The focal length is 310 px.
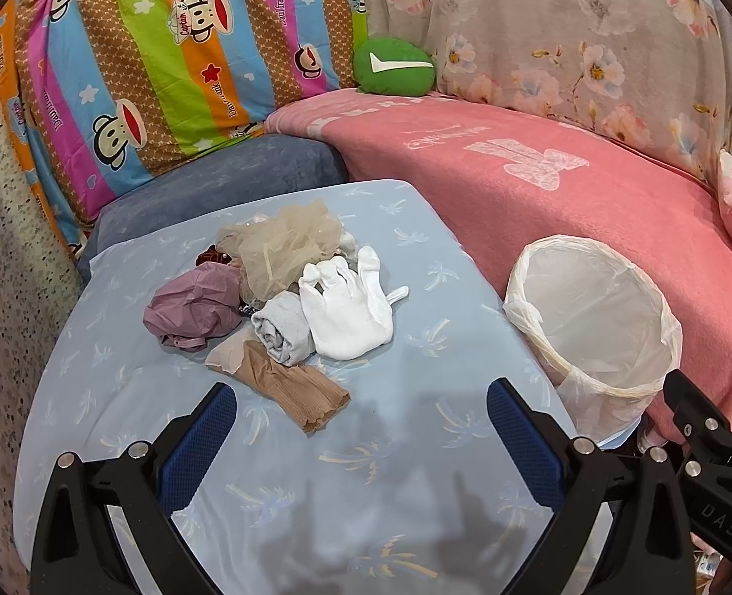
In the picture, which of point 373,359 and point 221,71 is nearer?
point 373,359

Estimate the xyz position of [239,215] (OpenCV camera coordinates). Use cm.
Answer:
(-22.8, -14.8, 50.7)

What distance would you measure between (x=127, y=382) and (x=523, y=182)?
2.049 ft

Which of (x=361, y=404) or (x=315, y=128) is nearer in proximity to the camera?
(x=361, y=404)

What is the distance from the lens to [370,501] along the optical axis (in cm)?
18.6

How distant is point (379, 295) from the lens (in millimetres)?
292

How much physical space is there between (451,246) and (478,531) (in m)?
0.325

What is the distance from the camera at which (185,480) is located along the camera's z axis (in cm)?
6.5

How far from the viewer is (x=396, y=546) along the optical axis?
6.28 inches

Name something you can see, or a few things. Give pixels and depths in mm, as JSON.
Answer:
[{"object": "green cushion", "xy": [393, 67], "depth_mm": 1009}, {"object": "white bag", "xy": [596, 317], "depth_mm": 385}, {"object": "light blue table", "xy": [395, 473], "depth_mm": 201}, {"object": "tan stocking", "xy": [290, 392], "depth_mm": 241}, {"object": "rolled grey-white cloth", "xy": [283, 332], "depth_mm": 254}, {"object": "crumpled mauve wad", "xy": [195, 310], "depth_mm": 262}]

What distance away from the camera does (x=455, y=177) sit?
50.7cm

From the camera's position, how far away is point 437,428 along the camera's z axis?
0.224m

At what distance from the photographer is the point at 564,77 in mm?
650

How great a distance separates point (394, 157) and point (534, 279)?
392mm

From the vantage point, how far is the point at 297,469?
205mm

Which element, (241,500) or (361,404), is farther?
(361,404)

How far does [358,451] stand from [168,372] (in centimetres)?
21.5

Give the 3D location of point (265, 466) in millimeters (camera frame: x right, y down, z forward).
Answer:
(-79, 132, 207)
